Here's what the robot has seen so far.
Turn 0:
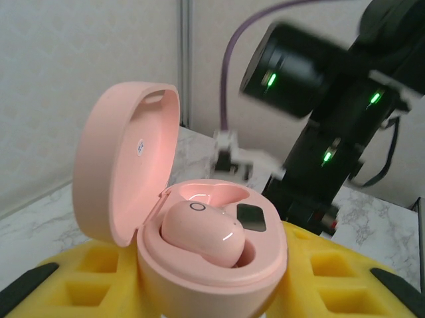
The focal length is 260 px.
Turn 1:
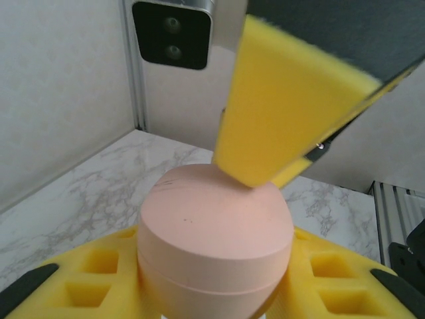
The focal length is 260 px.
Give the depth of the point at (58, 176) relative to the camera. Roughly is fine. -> Approximately 636 millimetres
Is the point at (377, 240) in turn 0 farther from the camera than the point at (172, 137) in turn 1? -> No
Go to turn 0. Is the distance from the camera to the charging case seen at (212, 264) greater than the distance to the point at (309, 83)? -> No
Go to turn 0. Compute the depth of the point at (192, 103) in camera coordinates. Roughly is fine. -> Approximately 912 millimetres
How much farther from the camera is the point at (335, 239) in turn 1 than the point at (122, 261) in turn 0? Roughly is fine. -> 444 millimetres
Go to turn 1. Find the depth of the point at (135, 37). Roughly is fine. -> Approximately 738 millimetres
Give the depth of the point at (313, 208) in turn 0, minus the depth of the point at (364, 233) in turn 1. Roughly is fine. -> -310 millimetres
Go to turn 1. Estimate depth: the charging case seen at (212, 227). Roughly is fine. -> Approximately 58 millimetres
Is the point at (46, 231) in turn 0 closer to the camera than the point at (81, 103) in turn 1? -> Yes
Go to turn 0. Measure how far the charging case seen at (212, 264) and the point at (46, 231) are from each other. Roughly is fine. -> Approximately 547 millimetres
